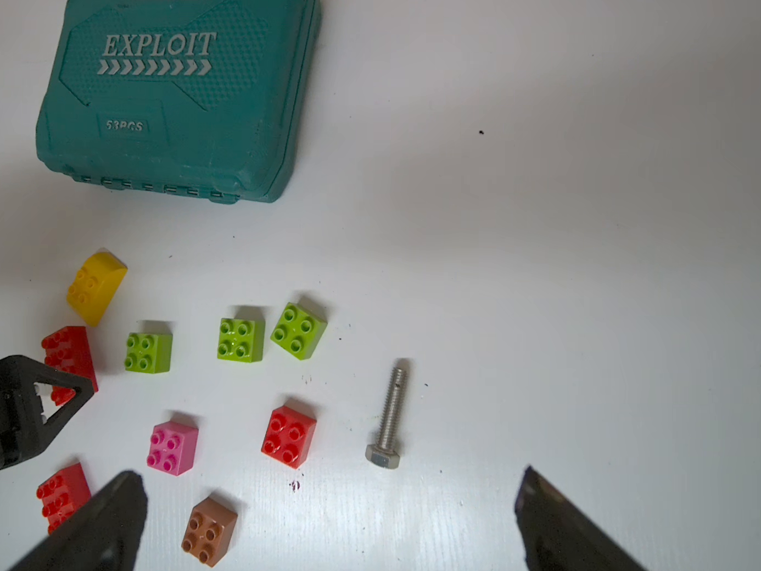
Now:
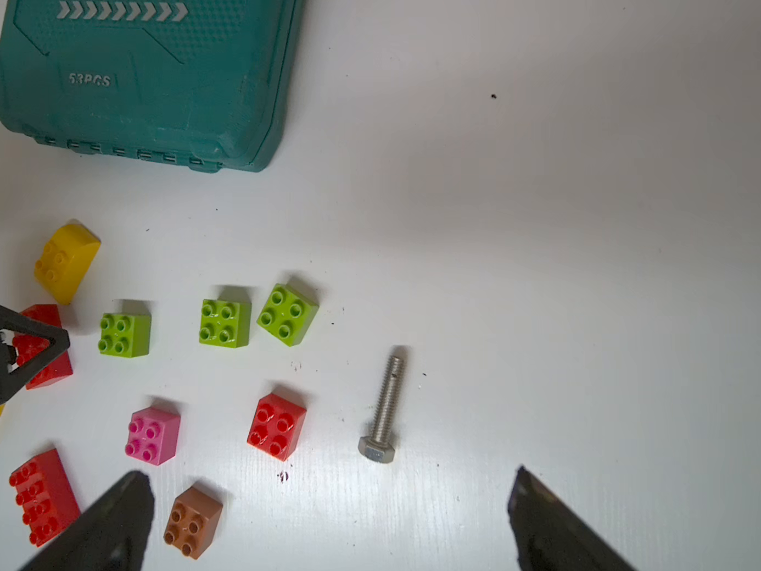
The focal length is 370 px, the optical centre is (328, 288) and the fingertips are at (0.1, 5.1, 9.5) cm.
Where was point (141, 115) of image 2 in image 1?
[169, 154]
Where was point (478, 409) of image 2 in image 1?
[477, 417]
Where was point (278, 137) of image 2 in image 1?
[289, 170]
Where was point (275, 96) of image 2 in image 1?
[287, 137]
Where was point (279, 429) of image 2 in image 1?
[291, 438]
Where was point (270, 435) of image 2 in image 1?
[282, 444]
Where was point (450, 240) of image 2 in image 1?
[447, 258]
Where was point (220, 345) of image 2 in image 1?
[236, 360]
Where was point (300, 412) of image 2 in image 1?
[311, 422]
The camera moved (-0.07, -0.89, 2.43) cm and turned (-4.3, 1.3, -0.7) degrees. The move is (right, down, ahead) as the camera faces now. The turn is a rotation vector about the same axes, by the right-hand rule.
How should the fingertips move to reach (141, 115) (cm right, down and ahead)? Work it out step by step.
Same point in image 1: (169, 154)
Lens distortion: small
Without the rotation = (169, 154) rotated by (4.3, -1.3, 0.7) degrees = (156, 118)
Parallax in x = 156 - 141 = 15 px
Pixels from centre = 156 - 328 = -172 px
Depth = (focal length * move right - pixels from centre * move ahead) / parallax = (370 * (-0.07) - (-172) * 2.43) / 15 = (-25.9 - (-417.96)) / 15 = 392.06 / 15 = 26.1 cm
Right of the camera ~ -13.3 cm
Down from the camera ~ -11.4 cm
Offset = (right, down, depth) - fingertips = (-13.3, -11.4, 26.1) - (0.1, 5.1, 9.5) = (-13.4, -16.5, 16.6) cm
Between the fingers? no
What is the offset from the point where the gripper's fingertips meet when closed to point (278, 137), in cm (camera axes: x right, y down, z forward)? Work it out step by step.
Same point in image 1: (289, 170)
Lens distortion: small
Without the rotation = (289, 170) rotated by (4.3, -1.3, 0.7) degrees = (281, 138)
Parallax in x = 281 - 278 = 3 px, too small to triangulate
Depth by eye ~ 28.6 cm
Right of the camera ~ -3.9 cm
Down from the camera ~ -10.9 cm
Offset = (right, down, depth) - fingertips = (-3.9, -10.9, 28.6) - (0.1, 5.1, 9.5) = (-4.0, -16.0, 19.1) cm
Between the fingers? no
